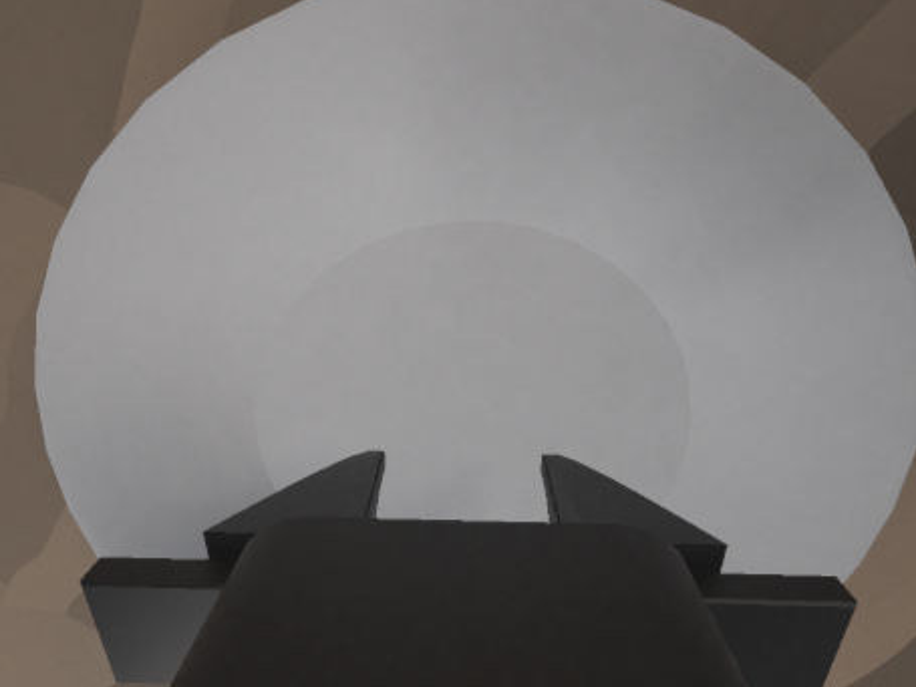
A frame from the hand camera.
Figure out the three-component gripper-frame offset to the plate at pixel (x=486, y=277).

Right 0.2 inches / up 1.6 inches / forward 1.1 inches.

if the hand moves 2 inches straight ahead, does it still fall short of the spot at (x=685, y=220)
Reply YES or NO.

NO.

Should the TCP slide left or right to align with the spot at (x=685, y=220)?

Right.

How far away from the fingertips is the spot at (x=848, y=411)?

Around 4.1 inches.

